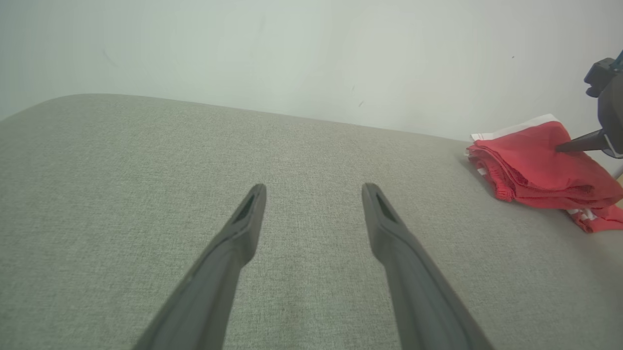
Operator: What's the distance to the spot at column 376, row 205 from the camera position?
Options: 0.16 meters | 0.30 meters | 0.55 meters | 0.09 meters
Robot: 0.09 meters
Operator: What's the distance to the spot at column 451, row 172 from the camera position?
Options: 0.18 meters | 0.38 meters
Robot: 0.38 meters
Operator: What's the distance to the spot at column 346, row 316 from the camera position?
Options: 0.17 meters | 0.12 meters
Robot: 0.17 meters
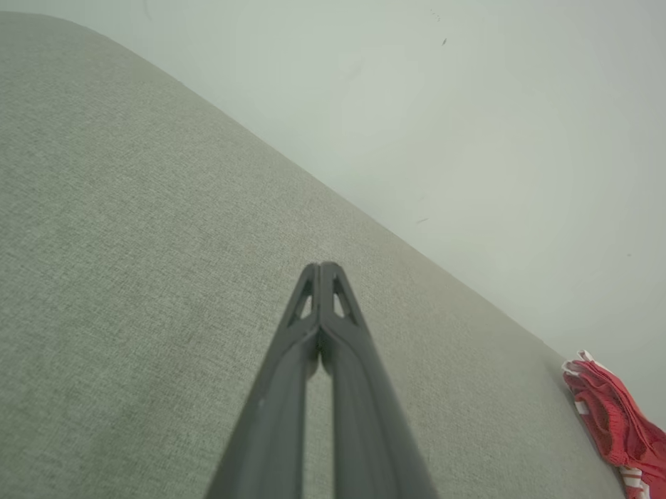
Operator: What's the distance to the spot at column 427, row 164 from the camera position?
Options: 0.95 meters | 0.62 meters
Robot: 0.62 meters
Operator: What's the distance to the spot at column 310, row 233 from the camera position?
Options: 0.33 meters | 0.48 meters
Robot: 0.33 meters
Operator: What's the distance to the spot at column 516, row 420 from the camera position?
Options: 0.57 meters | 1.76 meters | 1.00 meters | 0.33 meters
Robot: 0.33 meters
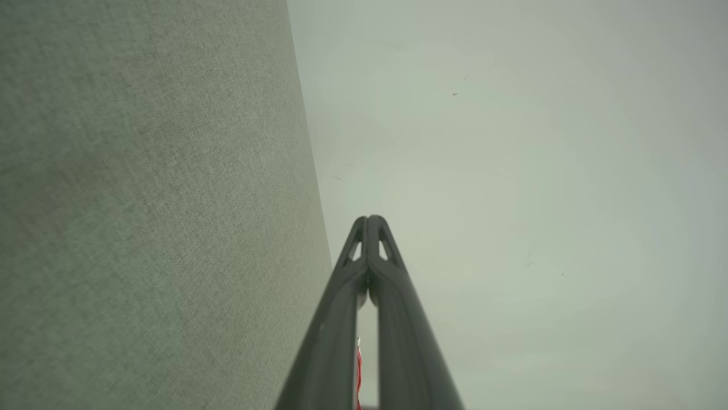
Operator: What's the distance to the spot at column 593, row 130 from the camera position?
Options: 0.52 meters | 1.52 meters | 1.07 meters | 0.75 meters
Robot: 0.52 meters
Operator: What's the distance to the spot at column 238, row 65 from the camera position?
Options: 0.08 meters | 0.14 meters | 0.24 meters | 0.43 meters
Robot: 0.24 meters
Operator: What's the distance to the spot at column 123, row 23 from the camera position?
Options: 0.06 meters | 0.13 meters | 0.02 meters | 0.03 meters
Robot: 0.13 meters
